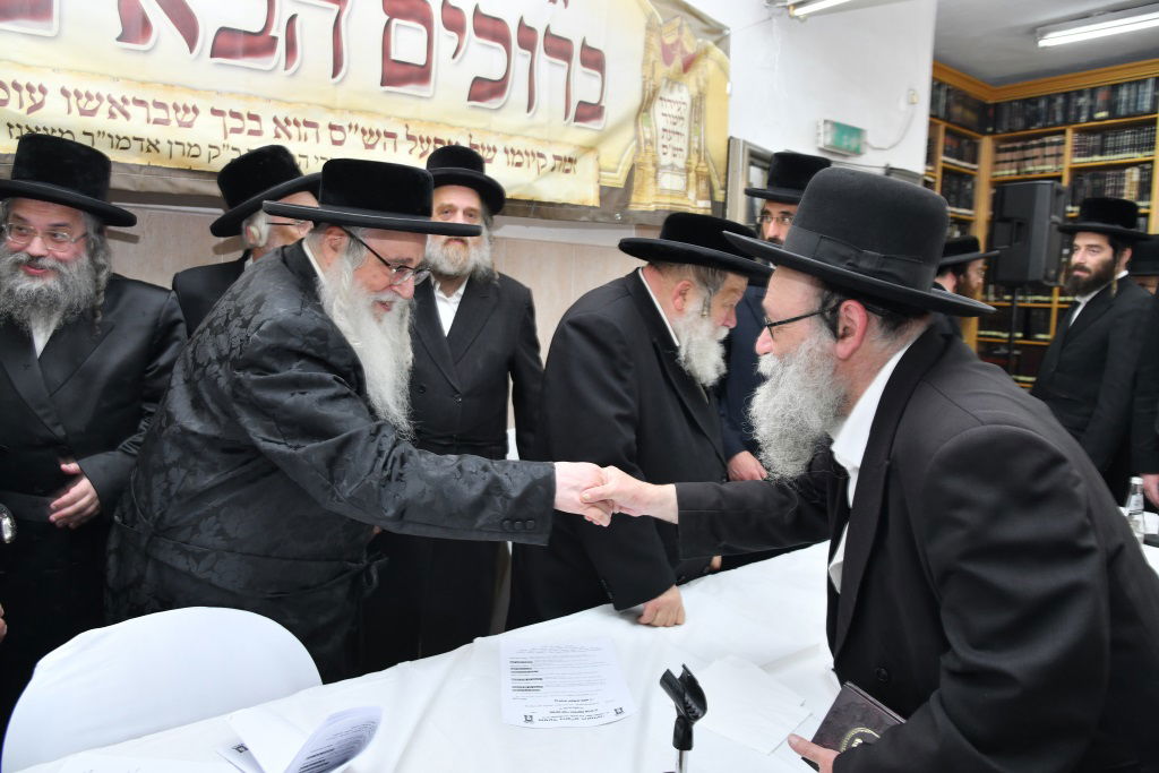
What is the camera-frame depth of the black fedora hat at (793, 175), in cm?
228.0
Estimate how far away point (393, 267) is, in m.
1.35
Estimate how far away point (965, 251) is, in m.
3.29
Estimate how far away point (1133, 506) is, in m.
2.03
